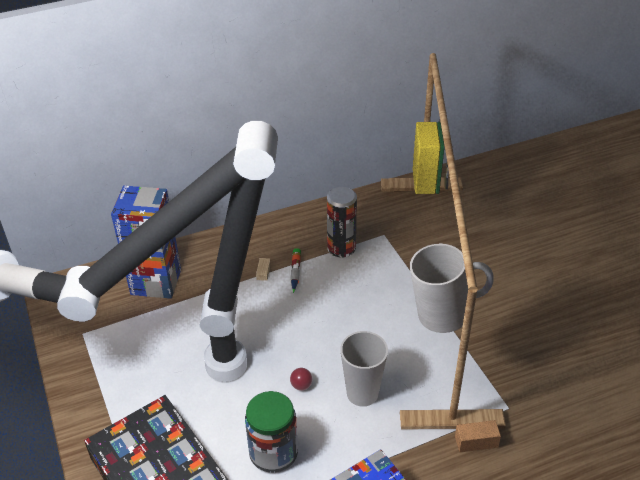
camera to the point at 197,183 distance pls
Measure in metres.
about 1.15 m
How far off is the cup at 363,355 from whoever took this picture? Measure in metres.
about 1.40 m
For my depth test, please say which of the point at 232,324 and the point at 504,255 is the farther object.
the point at 504,255
